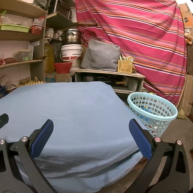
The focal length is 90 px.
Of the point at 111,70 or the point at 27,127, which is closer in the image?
the point at 27,127

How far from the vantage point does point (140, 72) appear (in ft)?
3.75

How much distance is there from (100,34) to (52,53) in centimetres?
72.5

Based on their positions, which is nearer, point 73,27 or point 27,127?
point 27,127

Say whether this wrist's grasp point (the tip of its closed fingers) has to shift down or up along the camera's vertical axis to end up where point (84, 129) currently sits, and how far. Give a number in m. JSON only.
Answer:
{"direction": "down", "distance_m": 0.052}

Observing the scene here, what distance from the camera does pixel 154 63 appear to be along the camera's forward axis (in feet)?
3.42

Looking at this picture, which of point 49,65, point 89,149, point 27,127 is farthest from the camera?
point 49,65

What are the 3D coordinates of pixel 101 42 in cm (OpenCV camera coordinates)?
(6.9, -62.6, 93.2)

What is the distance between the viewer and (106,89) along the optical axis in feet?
1.77

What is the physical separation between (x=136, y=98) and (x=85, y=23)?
1.35 meters

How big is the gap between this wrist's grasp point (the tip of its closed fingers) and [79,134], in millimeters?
104

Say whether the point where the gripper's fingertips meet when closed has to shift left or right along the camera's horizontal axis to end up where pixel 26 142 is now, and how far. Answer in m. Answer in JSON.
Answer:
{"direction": "left", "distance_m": 0.053}

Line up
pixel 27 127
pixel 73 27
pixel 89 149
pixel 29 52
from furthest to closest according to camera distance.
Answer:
pixel 73 27 → pixel 29 52 → pixel 27 127 → pixel 89 149

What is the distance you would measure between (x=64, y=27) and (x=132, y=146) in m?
1.64

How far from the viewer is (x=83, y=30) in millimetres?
1148

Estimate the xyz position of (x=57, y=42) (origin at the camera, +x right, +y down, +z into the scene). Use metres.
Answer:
(-0.581, -0.826, 1.121)

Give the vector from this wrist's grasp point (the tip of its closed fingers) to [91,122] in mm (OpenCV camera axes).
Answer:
(-7, 40, 128)

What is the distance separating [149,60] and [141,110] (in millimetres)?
1113

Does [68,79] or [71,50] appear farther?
[71,50]

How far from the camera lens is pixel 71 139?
0.19 metres

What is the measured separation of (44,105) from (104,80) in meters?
0.79

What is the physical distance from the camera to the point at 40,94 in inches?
17.11

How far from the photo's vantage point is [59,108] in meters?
0.32

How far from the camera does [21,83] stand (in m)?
0.77

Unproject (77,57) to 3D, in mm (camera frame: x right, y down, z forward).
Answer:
(-249, -515, 1116)

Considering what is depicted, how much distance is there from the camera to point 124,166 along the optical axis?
197mm

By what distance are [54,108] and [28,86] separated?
18.05 inches
